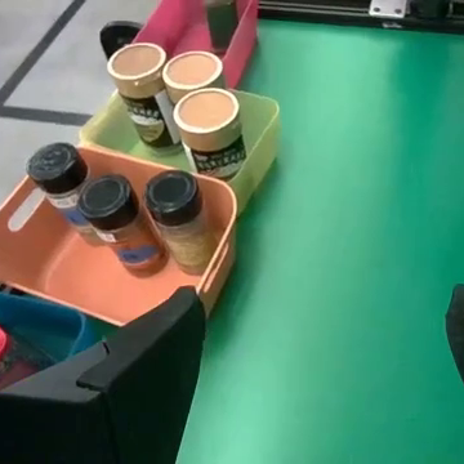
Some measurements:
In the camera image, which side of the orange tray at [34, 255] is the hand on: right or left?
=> right
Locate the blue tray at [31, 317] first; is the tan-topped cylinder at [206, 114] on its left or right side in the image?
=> right
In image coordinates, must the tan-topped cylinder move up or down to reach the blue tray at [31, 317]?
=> down
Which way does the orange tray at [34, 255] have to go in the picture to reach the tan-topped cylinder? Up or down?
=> up
